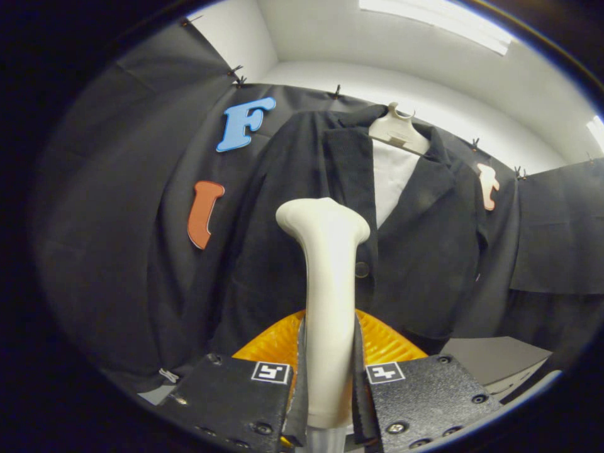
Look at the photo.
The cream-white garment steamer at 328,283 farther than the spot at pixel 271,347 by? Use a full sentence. The front-to-back separation from the spot at pixel 271,347 back to the cream-white garment steamer at 328,283 is 3.0 centimeters.
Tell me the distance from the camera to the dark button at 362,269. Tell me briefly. The dark button at 362,269 sits 22.0 centimeters from the camera.
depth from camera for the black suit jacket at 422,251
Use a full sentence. Measured from the camera, the black suit jacket at 422,251 is 23.1 centimeters away.
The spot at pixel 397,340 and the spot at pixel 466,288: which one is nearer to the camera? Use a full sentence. Of the spot at pixel 397,340 and the spot at pixel 466,288, the shallower in depth is the spot at pixel 397,340.
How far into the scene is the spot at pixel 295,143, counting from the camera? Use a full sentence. From the lens, the spot at pixel 295,143 is about 26.4 centimeters away.
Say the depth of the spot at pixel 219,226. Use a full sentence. Looking through the camera, the spot at pixel 219,226 is about 25.2 centimeters away.
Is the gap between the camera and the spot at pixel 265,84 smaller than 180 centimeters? yes
